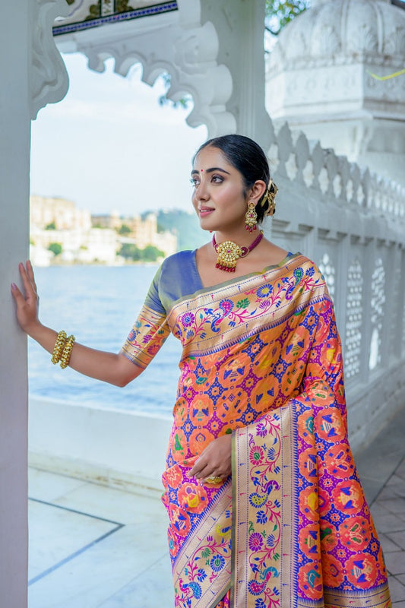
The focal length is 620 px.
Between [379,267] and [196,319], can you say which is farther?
[379,267]

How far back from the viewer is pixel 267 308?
4.25ft

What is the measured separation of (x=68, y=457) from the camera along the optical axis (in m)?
3.17

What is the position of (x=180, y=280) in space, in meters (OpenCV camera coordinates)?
(-0.05, -0.05, 1.35)

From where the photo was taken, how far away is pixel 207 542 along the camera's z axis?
1.30 metres

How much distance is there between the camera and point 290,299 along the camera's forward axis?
1.31 metres

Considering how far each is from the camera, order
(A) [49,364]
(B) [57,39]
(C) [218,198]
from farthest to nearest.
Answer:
(A) [49,364] → (B) [57,39] → (C) [218,198]

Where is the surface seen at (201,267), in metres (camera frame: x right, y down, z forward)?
(0.00, -0.08, 1.37)

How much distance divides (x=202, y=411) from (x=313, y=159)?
1.93 metres

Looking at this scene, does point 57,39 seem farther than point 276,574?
Yes

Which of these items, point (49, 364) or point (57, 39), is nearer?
point (57, 39)

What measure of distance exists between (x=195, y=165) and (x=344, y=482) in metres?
0.75

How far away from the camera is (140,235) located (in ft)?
100

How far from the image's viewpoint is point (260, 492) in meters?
1.31

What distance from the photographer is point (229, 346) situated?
4.22 ft

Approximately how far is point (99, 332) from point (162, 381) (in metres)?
9.08

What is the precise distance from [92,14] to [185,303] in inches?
67.6

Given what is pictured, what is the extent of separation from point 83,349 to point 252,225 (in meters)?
0.47

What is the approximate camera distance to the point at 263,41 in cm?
227

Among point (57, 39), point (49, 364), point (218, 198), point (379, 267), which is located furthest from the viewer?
point (49, 364)

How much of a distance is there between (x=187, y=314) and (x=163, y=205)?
98.4 ft

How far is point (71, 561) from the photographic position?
229 centimetres

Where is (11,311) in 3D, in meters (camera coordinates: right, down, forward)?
(-0.41, 0.02, 1.32)
